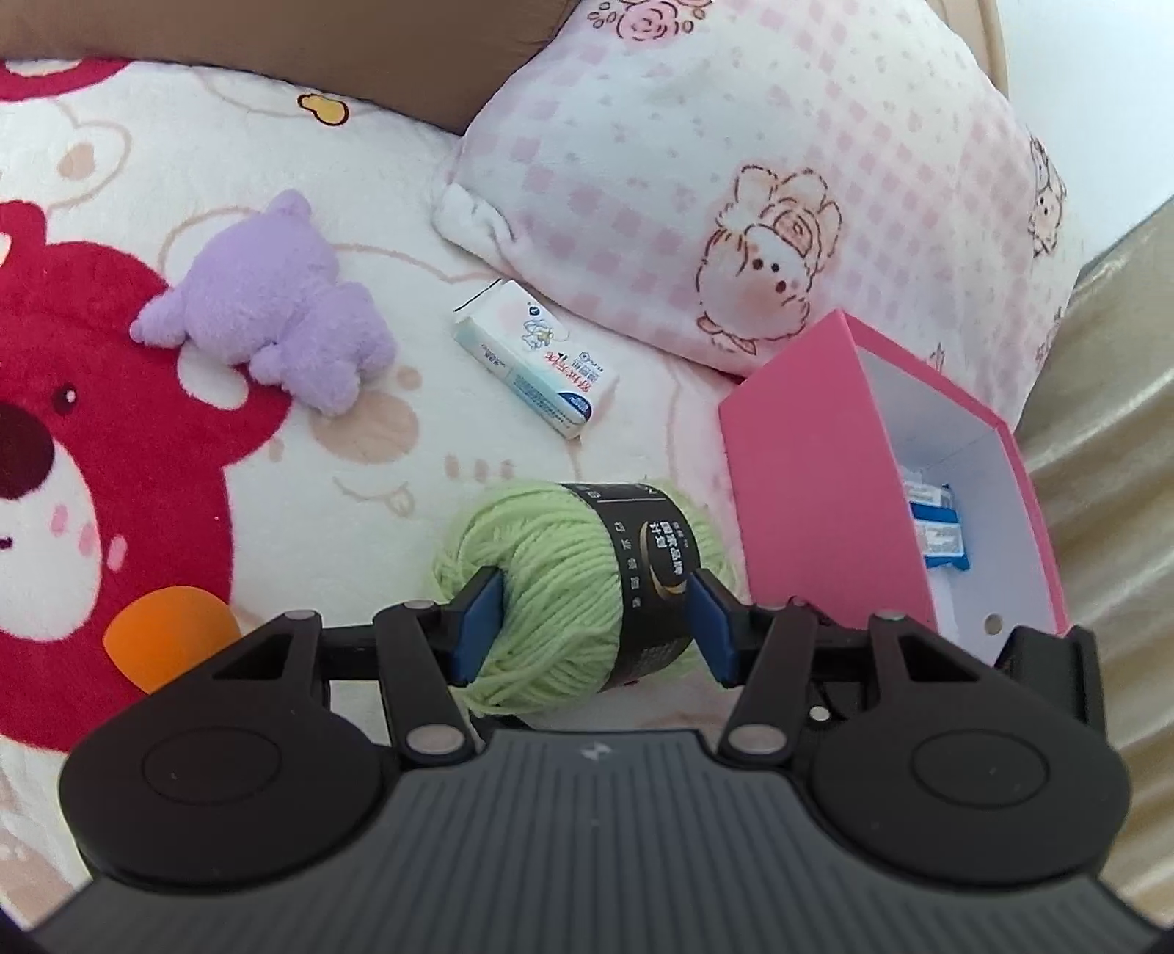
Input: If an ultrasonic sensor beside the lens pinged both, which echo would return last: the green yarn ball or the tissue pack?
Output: The tissue pack
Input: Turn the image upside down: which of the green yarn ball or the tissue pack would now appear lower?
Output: The tissue pack
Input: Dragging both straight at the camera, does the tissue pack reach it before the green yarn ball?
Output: No
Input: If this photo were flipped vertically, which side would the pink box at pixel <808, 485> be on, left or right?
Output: Right
